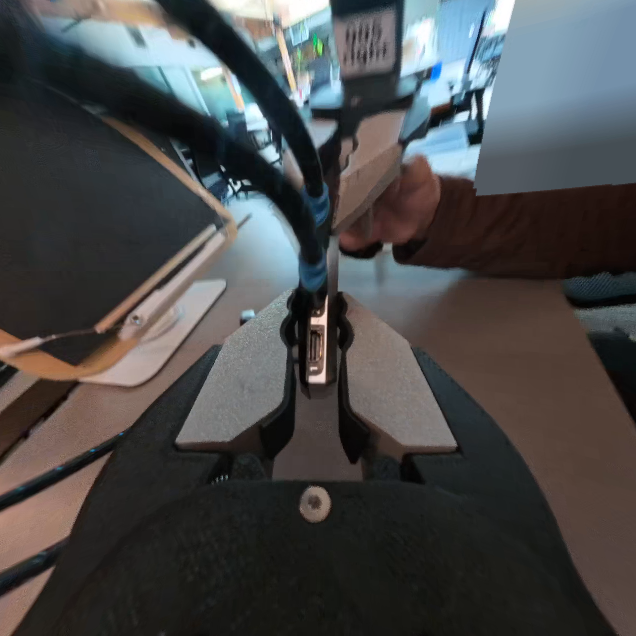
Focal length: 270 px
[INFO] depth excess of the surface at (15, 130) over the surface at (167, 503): 24.2 centimetres
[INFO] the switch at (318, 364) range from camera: 11.1 centimetres
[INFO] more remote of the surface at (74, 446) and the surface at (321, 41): The surface at (321, 41)
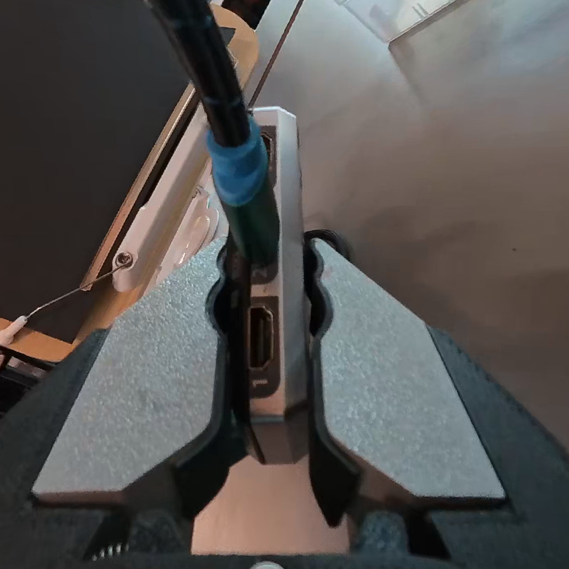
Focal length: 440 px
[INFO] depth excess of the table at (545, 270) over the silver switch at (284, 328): 7.1 centimetres
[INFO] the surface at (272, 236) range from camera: 10.4 centimetres
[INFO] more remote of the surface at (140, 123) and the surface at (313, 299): The surface at (140, 123)
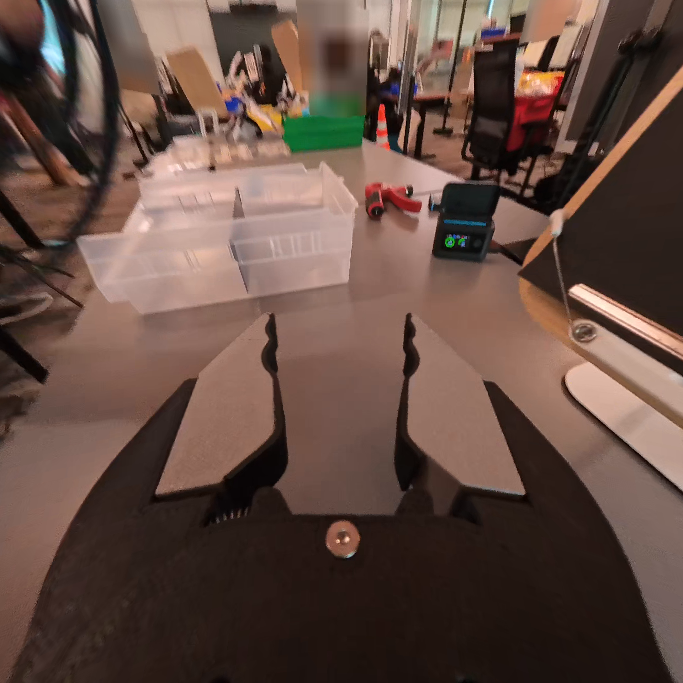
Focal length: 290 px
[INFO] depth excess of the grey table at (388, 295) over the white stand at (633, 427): 14.6 centimetres
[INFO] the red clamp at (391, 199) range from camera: 59.5 centimetres
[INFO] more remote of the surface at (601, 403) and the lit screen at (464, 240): The lit screen at (464, 240)
